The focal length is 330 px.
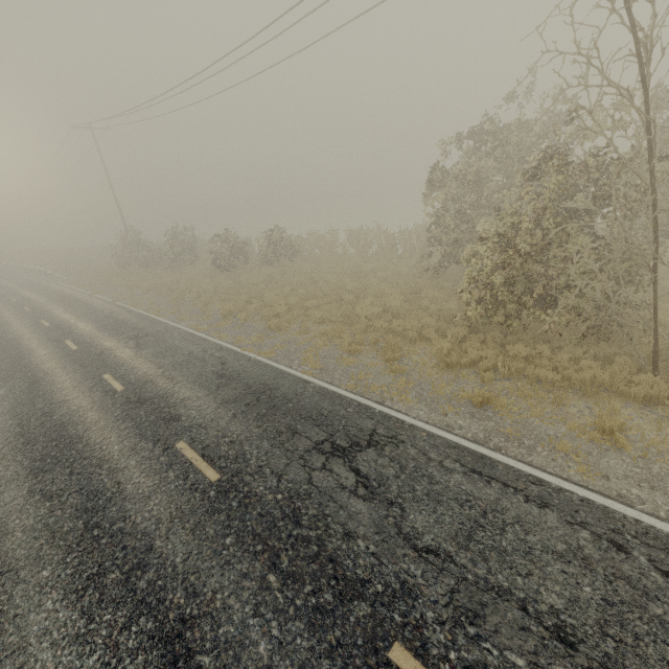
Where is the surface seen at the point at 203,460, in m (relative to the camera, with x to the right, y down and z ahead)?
(-2.78, 2.67, 7.10)

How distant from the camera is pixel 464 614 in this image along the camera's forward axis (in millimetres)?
4090

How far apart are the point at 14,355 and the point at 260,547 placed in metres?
16.1

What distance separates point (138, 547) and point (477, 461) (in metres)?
6.04

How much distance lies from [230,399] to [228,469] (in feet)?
8.50

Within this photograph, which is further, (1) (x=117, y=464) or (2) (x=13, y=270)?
(2) (x=13, y=270)

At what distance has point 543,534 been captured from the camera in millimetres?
4840

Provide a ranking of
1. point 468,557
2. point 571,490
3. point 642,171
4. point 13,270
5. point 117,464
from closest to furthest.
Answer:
1. point 468,557
2. point 571,490
3. point 642,171
4. point 117,464
5. point 13,270

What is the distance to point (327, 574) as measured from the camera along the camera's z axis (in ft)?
15.5

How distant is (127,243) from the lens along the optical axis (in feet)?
102

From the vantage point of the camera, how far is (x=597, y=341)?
945cm

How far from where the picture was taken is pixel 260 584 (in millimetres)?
4723

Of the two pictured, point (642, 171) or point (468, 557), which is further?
point (642, 171)

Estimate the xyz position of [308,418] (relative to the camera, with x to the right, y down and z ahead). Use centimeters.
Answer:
(-61, 200, 793)

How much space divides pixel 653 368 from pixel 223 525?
9.53 m

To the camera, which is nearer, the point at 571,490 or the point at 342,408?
the point at 571,490

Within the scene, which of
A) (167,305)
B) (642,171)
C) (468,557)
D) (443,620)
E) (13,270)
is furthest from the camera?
(13,270)

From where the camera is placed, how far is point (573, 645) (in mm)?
3705

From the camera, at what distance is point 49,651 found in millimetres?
4426

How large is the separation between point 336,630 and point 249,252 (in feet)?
88.2

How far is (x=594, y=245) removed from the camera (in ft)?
21.2

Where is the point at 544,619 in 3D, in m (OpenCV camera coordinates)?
(2.47, 3.36, 3.95)
